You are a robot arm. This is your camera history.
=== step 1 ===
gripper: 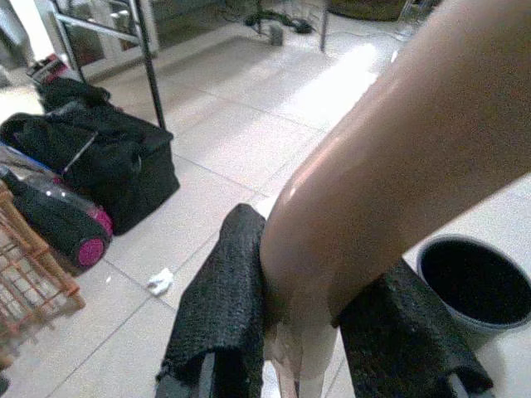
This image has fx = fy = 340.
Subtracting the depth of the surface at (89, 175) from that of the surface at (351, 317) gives -85 centimeters.
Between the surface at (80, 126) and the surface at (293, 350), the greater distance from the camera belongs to the surface at (80, 126).
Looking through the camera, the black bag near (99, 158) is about 91 centimeters away.
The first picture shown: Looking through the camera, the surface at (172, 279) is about 95 centimeters away.
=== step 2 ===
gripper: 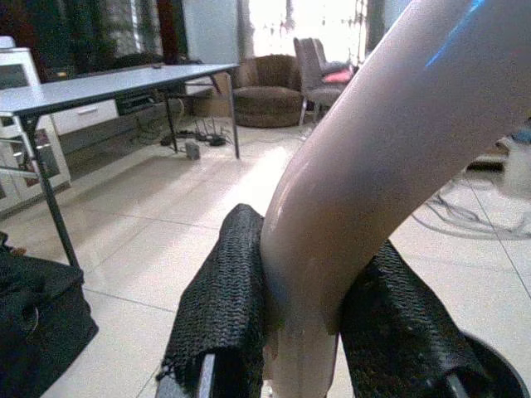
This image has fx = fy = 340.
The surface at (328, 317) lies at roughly 7 centimeters from the camera.
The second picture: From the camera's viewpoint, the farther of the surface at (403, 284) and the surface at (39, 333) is the surface at (39, 333).
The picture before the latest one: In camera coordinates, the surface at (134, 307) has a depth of 89 centimeters.
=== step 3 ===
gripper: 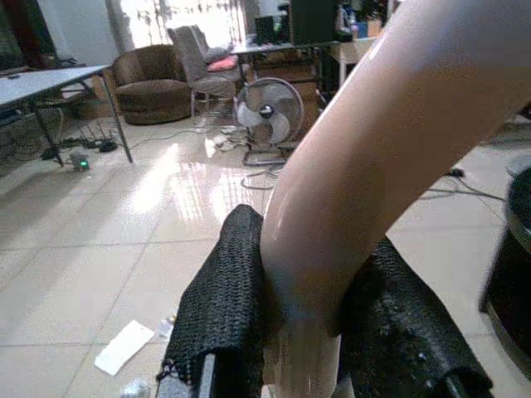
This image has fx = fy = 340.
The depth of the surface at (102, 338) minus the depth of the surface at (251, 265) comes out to 97 centimeters.
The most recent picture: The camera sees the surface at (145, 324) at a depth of 107 centimeters.
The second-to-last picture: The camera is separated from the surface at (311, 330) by 7 centimeters.
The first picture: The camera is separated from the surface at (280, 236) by 6 centimeters.
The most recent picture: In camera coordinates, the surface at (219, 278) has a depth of 6 centimeters.
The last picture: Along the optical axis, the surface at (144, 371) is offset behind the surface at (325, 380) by 85 centimeters.
